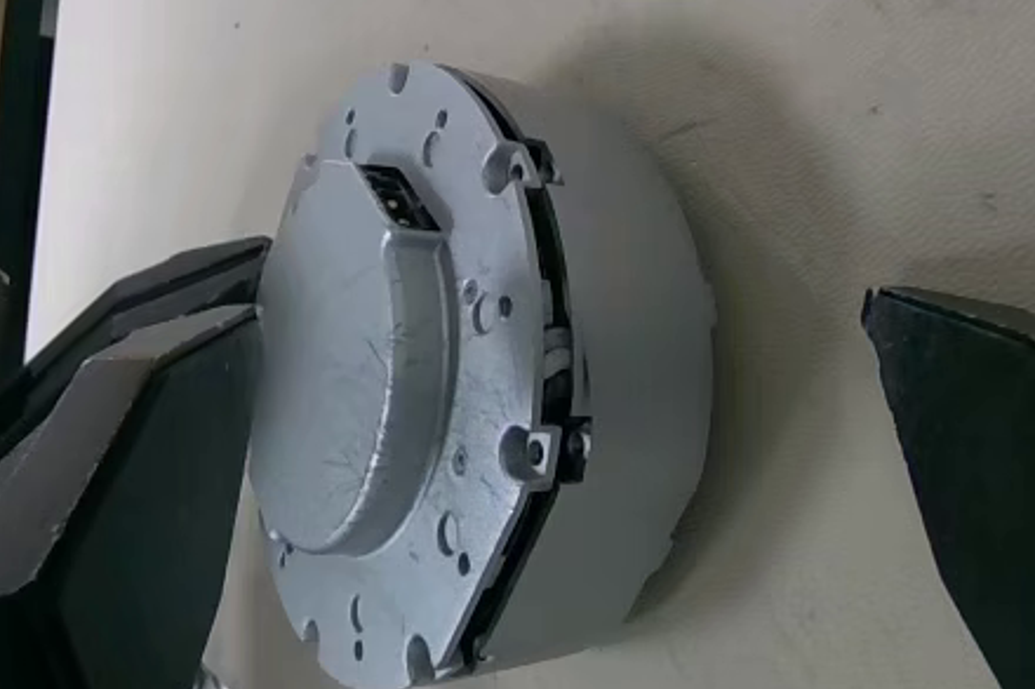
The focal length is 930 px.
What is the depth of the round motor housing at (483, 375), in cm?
11.4
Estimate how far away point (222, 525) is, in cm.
8.9
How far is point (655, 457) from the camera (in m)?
0.11
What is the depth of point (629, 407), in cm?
10.4
